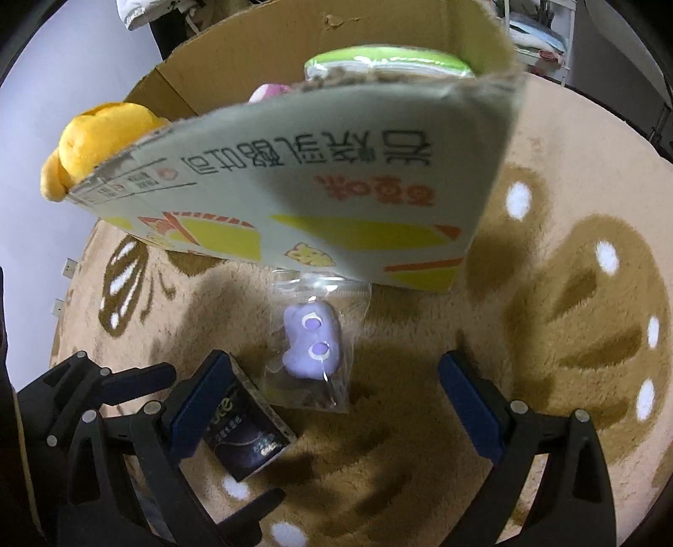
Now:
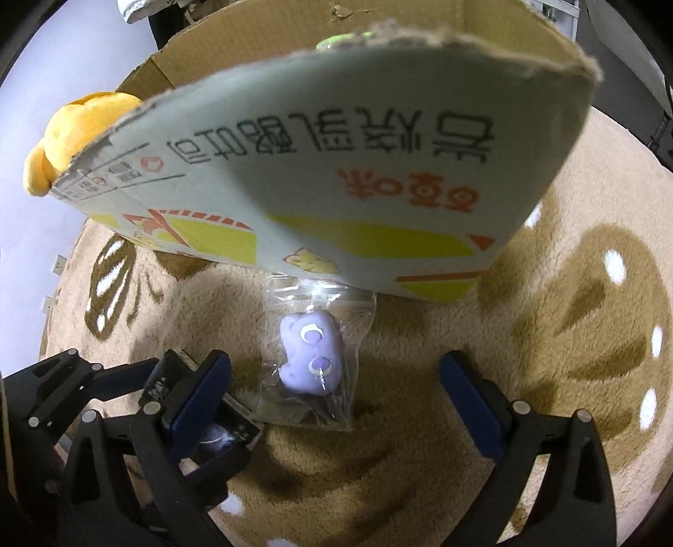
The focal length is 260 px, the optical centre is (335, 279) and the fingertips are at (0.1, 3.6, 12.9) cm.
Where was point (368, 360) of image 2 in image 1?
[363, 345]
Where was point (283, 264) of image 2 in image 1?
[285, 258]
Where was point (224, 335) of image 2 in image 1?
[233, 326]
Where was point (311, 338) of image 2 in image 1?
[311, 326]
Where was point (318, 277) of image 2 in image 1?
[317, 270]
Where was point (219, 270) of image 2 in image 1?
[228, 267]
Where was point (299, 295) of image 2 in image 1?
[301, 287]
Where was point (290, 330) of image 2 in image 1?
[293, 319]
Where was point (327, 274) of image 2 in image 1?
[324, 267]
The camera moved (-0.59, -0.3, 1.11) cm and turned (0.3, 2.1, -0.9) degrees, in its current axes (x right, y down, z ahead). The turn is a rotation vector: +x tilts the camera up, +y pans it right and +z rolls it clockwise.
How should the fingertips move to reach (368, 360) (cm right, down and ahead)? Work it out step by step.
Same point in image 1: (363, 345)
Lens distortion: small
With the camera's turn undone = (363, 345) rotated by (-0.3, -2.1, 0.9) degrees = (352, 347)
Disparity in x = 352 - 368 = -16 px
Pixels from centre = 352 - 335 = 17 px
Depth = (focal length · move right - pixels from centre · move ahead) / disparity = (260 · (-0.59) - 17 · 1.11) / (-16) = (-153.4 - 18.87) / (-16) = -172.27 / (-16) = 10.8 cm
Right of the camera = (x - centre x) · depth / focal length = (368 - 335) · 10.8 / 260 = 1.4 cm
Down from the camera = (y - centre y) · depth / focal length = (360 - 279) · 10.8 / 260 = 3.4 cm
From the fingertips = (right, down, depth) - fingertips = (1.4, 3.4, 10.8) - (0.1, 3.6, 12.9) = (1.3, -0.2, -2.1) cm
Between the fingers? yes
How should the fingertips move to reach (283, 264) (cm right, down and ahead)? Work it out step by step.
Same point in image 1: (285, 258)
Lens distortion: small
With the camera's turn undone = (285, 258) rotated by (-0.3, -2.1, 0.9) degrees = (275, 258)
Disparity in x = 275 - 283 = -8 px, too small to triangulate
Depth by eye ≈ 11.2 cm
Right of the camera = (x - centre x) · depth / focal length = (283 - 335) · 11.2 / 260 = -2.2 cm
Down from the camera = (y - centre y) · depth / focal length = (264 - 279) · 11.2 / 260 = -0.6 cm
From the fingertips = (right, down, depth) - fingertips = (-2.2, -0.6, 11.2) - (0.1, 3.6, 12.9) = (-2.3, -4.2, -1.7) cm
Between the fingers? no
